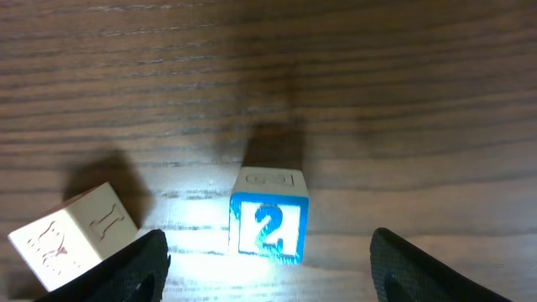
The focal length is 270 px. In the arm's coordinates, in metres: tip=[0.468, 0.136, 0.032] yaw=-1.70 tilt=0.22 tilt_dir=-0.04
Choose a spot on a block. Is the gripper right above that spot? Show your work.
Block: pixel (86, 229)
Going straight down, the gripper lands at: (266, 235)
Offset right in the picture: about -0.073 m
Offset up in the picture: about -0.001 m
Picture right, in the arm's axes = (cos(yaw), sin(yaw)) = (cos(-1.70), sin(-1.70)) = (-0.129, -0.992)
Picture up, in the arm's axes = (-sin(yaw), cos(yaw)) = (0.992, -0.129)
Move = offset right * picture right + offset up * picture up = -0.073 * (-0.129, -0.992) + (-0.001) * (0.992, -0.129) = (0.008, 0.073) m
Goal = tip + move = (0.468, 0.136) + (0.008, 0.073) = (0.476, 0.209) m
Distance to move = sqrt(0.008^2 + 0.073^2) = 0.073 m
Lined up (within 0.02 m)? 0.073 >= 0.02, so no
